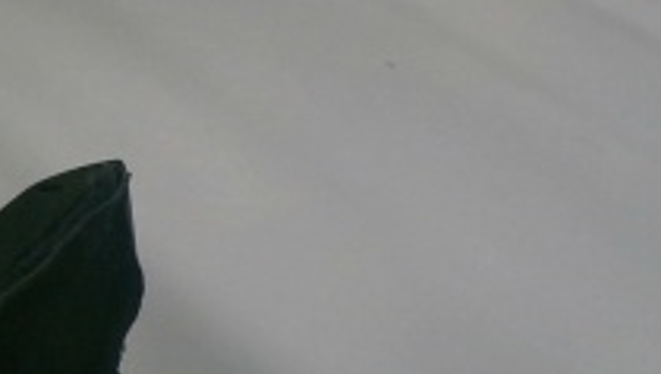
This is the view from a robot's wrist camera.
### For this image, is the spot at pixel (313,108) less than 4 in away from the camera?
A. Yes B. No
B

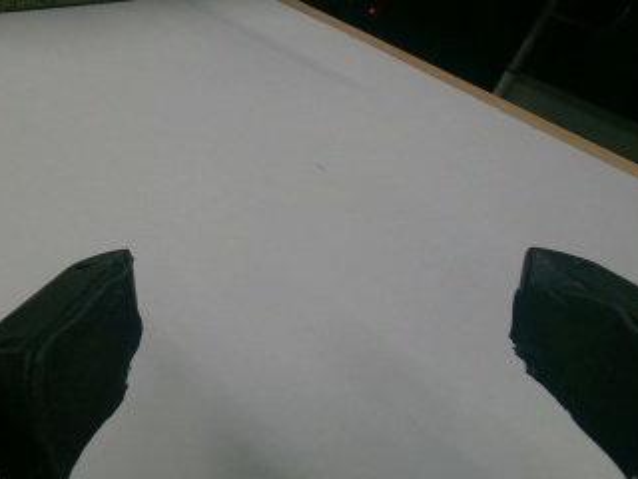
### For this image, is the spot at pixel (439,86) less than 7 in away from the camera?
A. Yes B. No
B

